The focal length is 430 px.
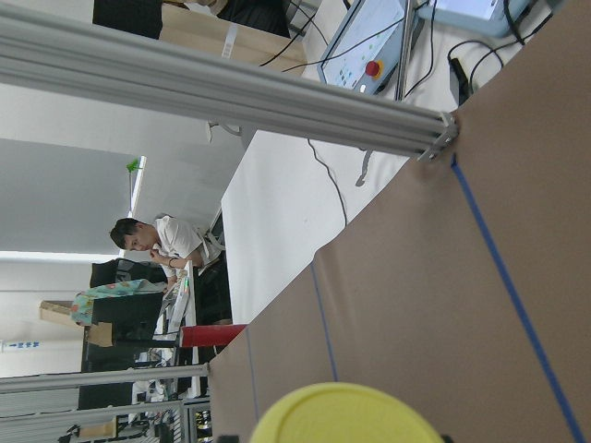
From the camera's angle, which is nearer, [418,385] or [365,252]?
[418,385]

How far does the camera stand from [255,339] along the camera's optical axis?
1112 mm

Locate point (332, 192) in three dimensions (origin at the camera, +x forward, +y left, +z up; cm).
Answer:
(102.2, -8.7, 6.6)

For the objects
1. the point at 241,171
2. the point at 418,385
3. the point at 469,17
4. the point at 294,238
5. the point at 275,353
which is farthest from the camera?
the point at 241,171

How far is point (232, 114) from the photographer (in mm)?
446

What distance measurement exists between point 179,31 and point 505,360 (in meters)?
0.993

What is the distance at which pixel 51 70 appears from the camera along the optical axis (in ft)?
1.209

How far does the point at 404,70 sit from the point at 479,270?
41.4cm

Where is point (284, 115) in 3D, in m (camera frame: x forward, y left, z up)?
(0.462, 0.013, 0.113)

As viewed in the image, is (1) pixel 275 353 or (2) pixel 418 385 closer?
(2) pixel 418 385

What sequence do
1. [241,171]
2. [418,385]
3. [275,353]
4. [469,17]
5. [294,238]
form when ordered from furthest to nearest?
[241,171] → [294,238] → [275,353] → [469,17] → [418,385]

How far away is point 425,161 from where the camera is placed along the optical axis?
0.598 m

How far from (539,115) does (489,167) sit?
0.077m

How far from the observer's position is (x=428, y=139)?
54.6 cm

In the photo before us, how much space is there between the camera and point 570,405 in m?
0.406

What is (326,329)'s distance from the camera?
0.806 meters

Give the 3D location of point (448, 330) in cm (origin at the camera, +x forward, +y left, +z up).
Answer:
(54.7, -19.4, -14.2)

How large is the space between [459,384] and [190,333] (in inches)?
38.01

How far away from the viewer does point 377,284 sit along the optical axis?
0.682 meters

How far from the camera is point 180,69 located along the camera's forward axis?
0.390 meters

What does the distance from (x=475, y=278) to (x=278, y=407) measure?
0.420 metres

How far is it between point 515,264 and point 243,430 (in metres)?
0.932
